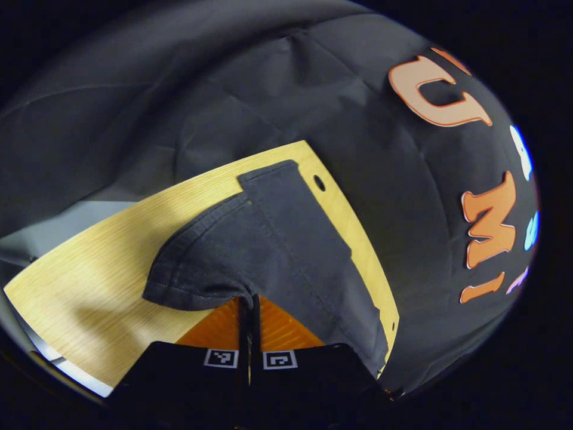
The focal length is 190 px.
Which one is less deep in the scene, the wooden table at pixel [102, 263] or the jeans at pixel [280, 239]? the wooden table
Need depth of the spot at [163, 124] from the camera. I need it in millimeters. 475 millimeters
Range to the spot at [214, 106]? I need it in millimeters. 515 millimeters
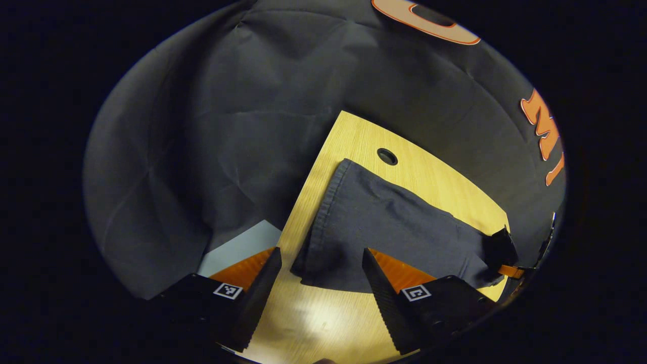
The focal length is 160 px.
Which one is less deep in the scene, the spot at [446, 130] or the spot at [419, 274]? the spot at [419, 274]
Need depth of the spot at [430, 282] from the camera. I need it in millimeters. 63 millimeters
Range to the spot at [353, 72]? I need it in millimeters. 303 millimeters
